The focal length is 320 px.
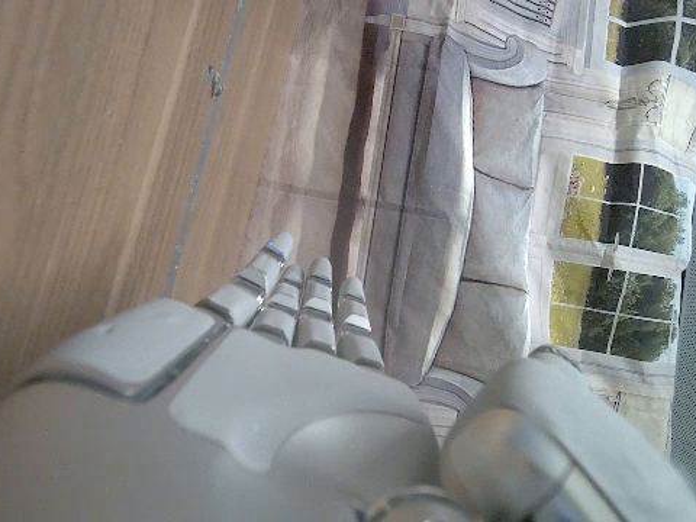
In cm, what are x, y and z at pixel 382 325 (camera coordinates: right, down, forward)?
(6.1, 10.9, 58.0)

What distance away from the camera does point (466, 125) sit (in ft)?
1.977

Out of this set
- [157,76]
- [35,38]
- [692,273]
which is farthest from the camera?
[692,273]

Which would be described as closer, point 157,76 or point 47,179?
point 47,179

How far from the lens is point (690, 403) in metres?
1.087

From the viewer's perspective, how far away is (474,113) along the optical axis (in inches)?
24.25

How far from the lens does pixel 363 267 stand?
1.909ft

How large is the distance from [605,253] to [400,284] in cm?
40.0

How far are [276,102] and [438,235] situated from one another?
357 mm

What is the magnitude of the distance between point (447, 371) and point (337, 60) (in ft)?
1.866

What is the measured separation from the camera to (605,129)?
2.140 ft

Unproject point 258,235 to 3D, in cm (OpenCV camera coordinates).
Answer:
(-15.9, -4.1, 57.0)

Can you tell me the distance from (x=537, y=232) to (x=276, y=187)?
509 millimetres

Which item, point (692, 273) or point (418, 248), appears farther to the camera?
point (692, 273)

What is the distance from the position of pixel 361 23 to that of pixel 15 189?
0.627 meters

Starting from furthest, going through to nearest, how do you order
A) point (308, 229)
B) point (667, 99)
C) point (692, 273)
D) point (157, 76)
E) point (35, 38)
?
point (692, 273), point (667, 99), point (308, 229), point (157, 76), point (35, 38)

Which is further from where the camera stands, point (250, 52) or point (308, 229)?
point (308, 229)

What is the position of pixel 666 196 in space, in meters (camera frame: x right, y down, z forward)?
(0.614, -0.114, 0.637)

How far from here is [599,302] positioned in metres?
0.631

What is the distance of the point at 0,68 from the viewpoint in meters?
0.114

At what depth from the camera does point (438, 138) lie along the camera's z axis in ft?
1.916

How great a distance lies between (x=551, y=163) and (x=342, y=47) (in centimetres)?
45.0

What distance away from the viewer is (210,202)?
358 millimetres
